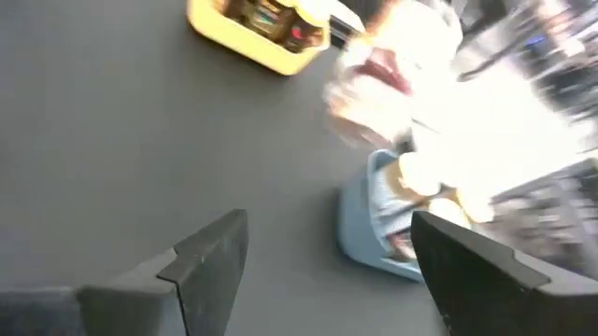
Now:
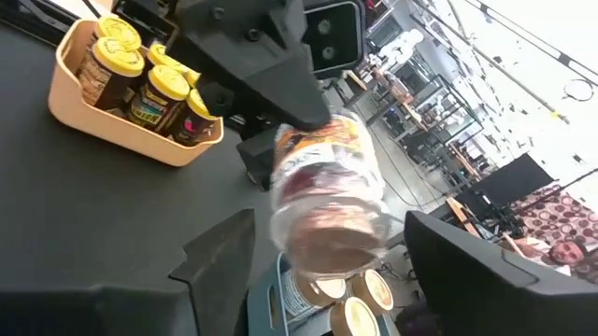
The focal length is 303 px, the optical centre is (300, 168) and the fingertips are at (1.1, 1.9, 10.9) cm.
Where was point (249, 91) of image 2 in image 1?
out of view
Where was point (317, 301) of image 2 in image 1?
[405, 195]
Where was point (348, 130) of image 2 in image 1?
out of view
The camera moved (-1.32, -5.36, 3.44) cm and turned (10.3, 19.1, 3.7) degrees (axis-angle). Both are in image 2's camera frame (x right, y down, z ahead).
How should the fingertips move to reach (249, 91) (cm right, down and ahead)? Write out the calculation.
Match in image 1: out of view, so can't triangulate
Depth ≈ 13.0 cm
Right of the camera = (x - centre x) × depth / focal length = (249 - 300) × 13.0 / 303 = -2.2 cm
Down from the camera = (y - centre y) × depth / focal length = (91 - 168) × 13.0 / 303 = -3.3 cm
Offset = (right, down, depth) - fingertips = (-2.2, -3.3, 13.0) - (1.1, 1.9, 10.9) = (-3.3, -5.2, 2.1) cm
Between the fingers? no
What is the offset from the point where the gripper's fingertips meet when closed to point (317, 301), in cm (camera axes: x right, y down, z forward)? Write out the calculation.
Match in image 1: (405, 195)
Lens distortion: small
Corrected for the turn = (405, 195) rotated by (-10.3, -19.1, -3.7) degrees = (305, 245)
Shift in y = 245 - 301 = -56 px
Pixels from centre = 245 - 168 = 77 px
Depth = (focal length × move down - pixels from centre × move ahead) / shift = (303 × (-5.36) - 77 × 3.44) / (-56) = (-1624.08 - 264.88) / (-56) = -1888.96 / (-56) = 33.7 cm
Right of the camera = (x - centre x) × depth / focal length = (317 - 300) × 33.7 / 303 = 1.9 cm
Down from the camera = (y - centre y) × depth / focal length = (301 - 168) × 33.7 / 303 = 14.8 cm
Offset = (right, down, depth) - fingertips = (1.9, 14.8, 33.7) - (1.1, 1.9, 10.9) = (0.8, 12.9, 22.8) cm
Between the fingers? no
